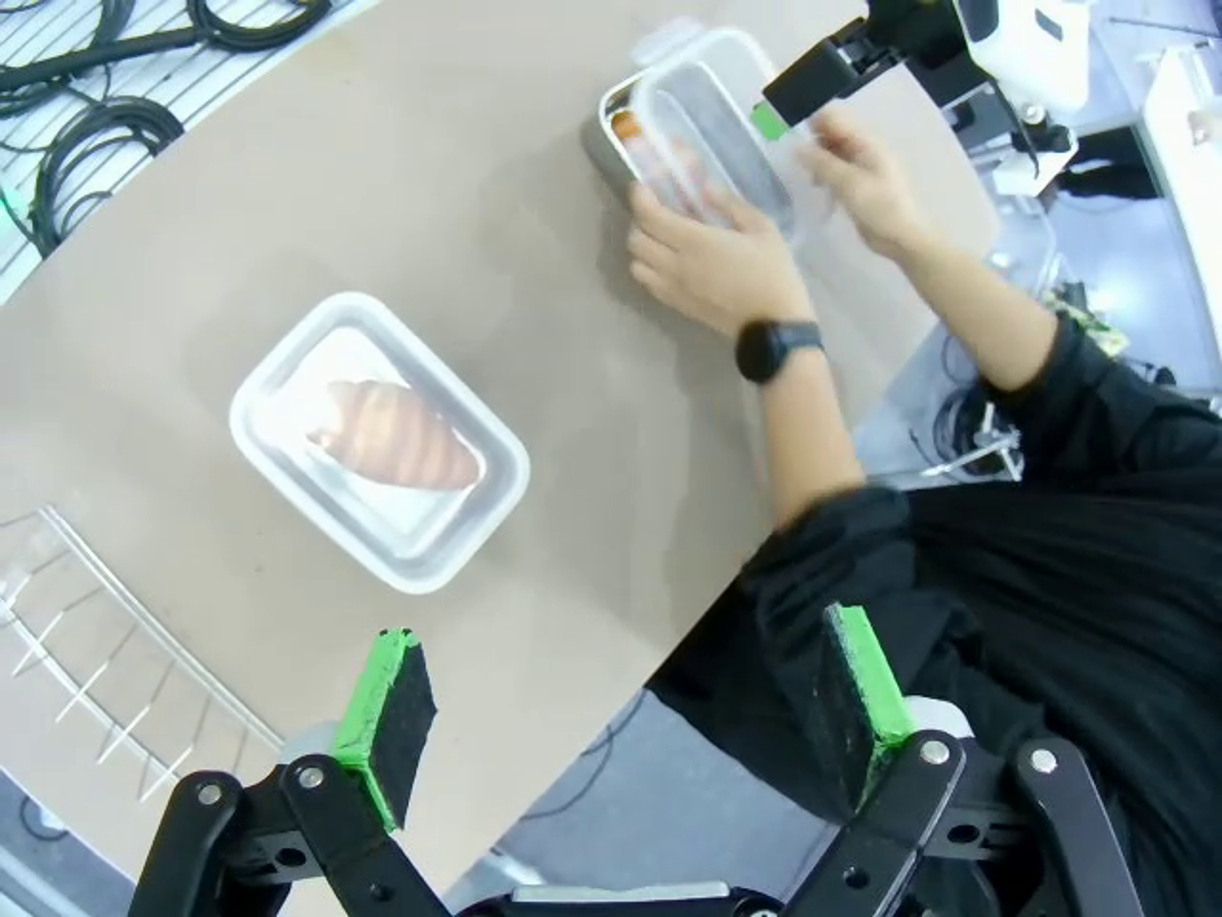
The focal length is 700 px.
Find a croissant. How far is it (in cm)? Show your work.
Location: (388, 438)
Edge pixels: (383, 483), (417, 394)
Apparent size = √((417 − 383)² + (483 − 394)²) = 95 px
Real size ≈ 6.6 cm
Distance = focal length × real size ÷ apparent size = 700 × 6.6 ÷ 95 = 48.6 cm
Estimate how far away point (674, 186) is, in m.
0.530
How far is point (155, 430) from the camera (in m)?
0.424
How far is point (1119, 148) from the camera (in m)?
1.586
